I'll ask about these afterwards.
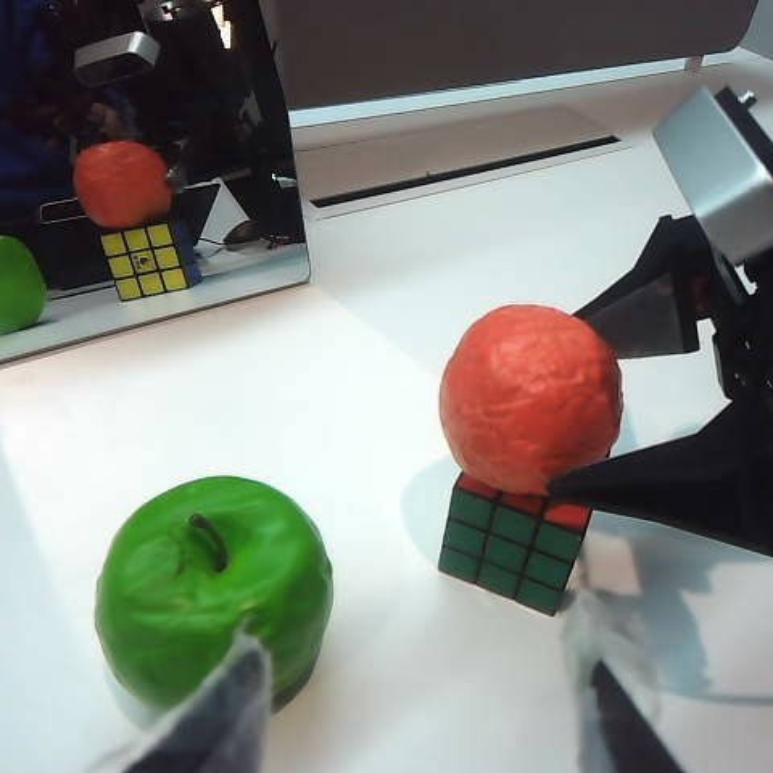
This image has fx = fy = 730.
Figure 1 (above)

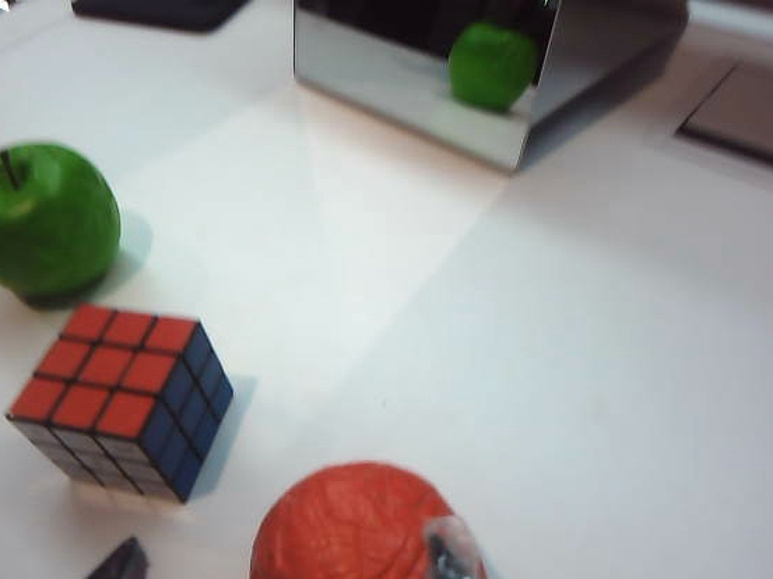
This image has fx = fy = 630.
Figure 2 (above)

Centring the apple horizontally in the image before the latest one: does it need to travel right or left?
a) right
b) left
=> a) right
